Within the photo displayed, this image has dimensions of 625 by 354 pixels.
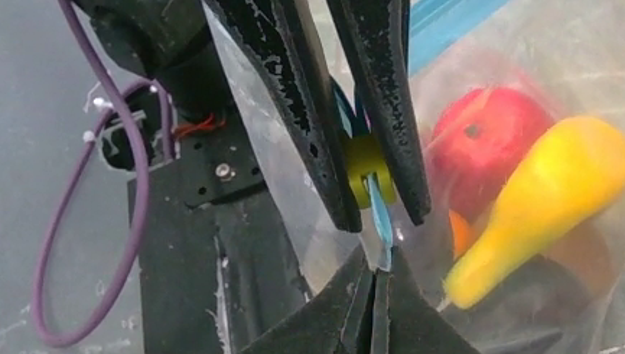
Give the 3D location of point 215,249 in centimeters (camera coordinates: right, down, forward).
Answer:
(-6.2, 4.7, 42.4)

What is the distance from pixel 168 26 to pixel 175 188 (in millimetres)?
126

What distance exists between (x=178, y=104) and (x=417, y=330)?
40.2 cm

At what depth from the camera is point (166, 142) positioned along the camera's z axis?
0.482 meters

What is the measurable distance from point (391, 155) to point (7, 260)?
0.443m

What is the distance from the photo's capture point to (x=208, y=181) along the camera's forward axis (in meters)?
0.450

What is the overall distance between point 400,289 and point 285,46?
0.046 metres

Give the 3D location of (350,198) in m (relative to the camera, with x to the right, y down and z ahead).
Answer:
(0.008, 0.004, 0.124)

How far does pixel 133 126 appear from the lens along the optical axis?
0.457 metres

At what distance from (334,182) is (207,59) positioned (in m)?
0.332

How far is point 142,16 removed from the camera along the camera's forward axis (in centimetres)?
37.1

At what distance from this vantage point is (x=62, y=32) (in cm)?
61.5

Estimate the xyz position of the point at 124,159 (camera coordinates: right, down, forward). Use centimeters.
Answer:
(-13.8, -1.3, 49.2)

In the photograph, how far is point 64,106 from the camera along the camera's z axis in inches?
21.94

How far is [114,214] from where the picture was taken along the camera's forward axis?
47.4cm

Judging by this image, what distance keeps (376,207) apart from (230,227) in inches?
12.23

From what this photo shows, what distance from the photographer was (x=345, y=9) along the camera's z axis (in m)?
0.100

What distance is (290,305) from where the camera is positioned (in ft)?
1.263
